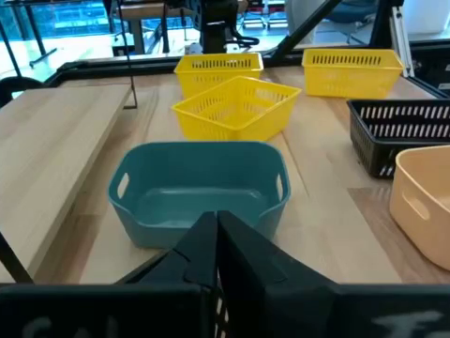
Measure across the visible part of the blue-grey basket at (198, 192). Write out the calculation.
Actual span ~ 15.5 cm
Edge pixels: (108, 199), (289, 184)
Apparent span = sqrt((289 - 108)**2 + (199 - 184)**2) = 182 px
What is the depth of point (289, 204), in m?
0.320
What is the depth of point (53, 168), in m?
0.327
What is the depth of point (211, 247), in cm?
7.6
